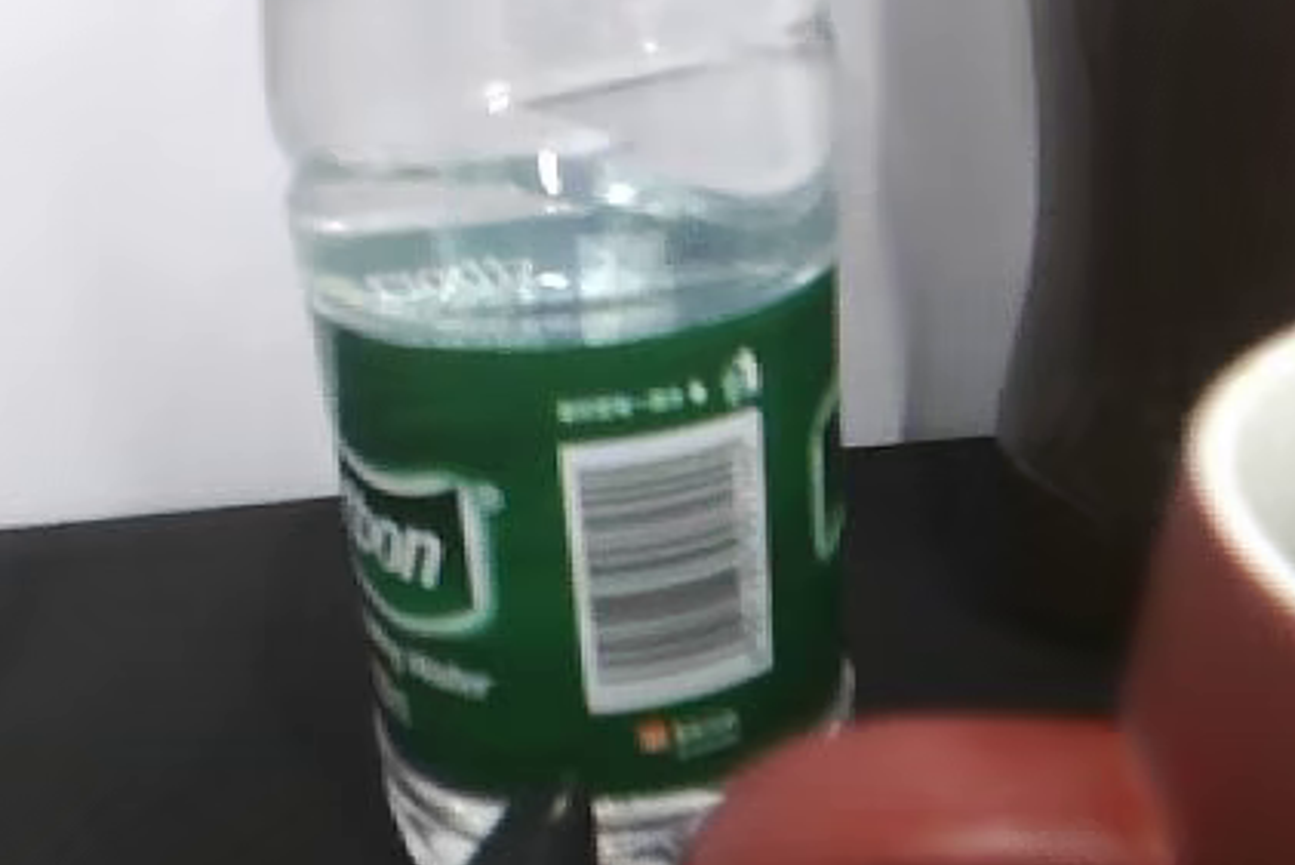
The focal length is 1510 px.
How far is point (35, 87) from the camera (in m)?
0.265
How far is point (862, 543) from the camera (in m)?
0.261
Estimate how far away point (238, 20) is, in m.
0.263
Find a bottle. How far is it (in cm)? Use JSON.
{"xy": [545, 26], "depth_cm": 13.3}
